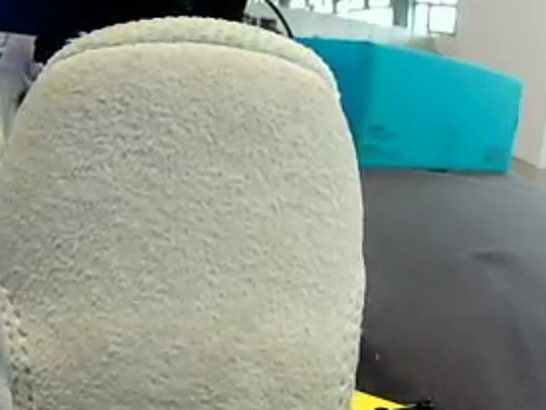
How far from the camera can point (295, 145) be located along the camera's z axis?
6.7 cm

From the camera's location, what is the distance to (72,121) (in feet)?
0.186

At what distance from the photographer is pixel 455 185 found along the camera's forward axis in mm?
458

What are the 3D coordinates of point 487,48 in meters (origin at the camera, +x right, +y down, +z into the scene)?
(2.948, -2.020, 4.725)

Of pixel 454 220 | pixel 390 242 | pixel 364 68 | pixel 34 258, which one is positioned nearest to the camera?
pixel 34 258

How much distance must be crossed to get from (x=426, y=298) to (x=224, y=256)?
20.1cm

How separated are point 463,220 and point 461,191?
100 millimetres

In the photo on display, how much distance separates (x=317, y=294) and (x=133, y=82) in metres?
0.044

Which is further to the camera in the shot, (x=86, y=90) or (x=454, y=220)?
(x=454, y=220)

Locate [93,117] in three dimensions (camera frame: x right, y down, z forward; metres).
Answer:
(-0.026, -0.013, 0.057)

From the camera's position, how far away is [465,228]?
33.8cm

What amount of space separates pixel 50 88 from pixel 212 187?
31mm

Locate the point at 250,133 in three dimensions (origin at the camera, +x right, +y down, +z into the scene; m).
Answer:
(-0.003, -0.011, 0.064)

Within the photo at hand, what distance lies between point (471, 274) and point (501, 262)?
0.149 ft

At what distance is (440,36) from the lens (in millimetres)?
5260

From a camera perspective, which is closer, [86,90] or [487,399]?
[86,90]

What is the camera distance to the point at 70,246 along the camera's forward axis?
0.055 m

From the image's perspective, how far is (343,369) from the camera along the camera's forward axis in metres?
0.068

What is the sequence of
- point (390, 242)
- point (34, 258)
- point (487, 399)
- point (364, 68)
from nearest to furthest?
point (34, 258) < point (487, 399) < point (390, 242) < point (364, 68)

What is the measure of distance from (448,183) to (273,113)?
0.446 m

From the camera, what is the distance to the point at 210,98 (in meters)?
0.062

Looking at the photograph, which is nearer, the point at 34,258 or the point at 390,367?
the point at 34,258

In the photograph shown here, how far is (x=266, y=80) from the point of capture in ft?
0.219
